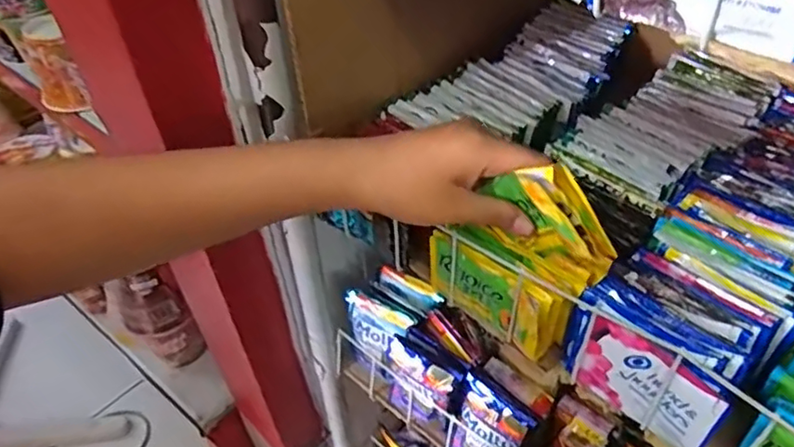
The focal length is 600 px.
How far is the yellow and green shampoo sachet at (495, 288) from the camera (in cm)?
40.2
